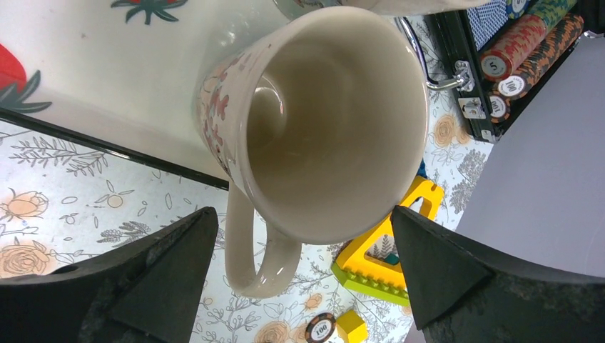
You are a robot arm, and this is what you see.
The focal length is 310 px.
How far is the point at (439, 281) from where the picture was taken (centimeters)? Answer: It's about 9.7 centimeters away.
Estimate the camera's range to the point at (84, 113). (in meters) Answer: That's 0.190 meters.
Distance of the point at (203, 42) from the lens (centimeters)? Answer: The point at (203, 42) sits about 21.4 centimeters away.
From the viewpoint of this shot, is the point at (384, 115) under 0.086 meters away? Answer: no
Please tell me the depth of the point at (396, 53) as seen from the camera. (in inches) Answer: 4.9 inches.
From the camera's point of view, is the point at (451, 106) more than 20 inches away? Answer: no
